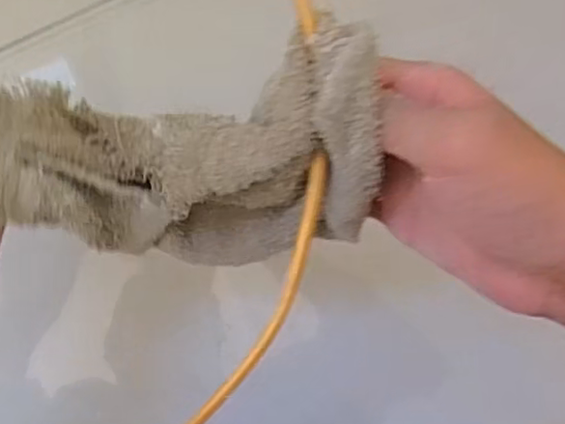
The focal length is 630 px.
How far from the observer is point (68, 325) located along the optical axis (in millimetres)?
965

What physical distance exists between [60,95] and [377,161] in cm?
14.3

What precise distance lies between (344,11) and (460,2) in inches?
3.28

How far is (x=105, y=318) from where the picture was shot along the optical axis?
0.991 m

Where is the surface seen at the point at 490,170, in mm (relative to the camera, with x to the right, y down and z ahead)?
(64, -12, 213)

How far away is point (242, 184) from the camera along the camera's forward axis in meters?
0.253

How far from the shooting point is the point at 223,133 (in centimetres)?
25.0

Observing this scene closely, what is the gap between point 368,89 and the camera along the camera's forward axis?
0.738 feet

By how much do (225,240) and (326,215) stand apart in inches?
2.67

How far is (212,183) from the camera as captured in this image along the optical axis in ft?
0.849

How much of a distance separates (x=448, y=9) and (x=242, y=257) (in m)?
0.286

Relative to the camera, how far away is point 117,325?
0.991m

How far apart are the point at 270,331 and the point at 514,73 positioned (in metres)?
0.342

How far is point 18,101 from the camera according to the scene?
256 mm

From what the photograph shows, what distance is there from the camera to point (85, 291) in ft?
3.228

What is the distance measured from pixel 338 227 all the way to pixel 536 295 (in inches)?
3.09

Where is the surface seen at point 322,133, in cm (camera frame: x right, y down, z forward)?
(1.3, -2.7, 23.5)

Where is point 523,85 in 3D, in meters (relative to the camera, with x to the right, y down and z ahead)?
(0.175, -0.090, 0.513)
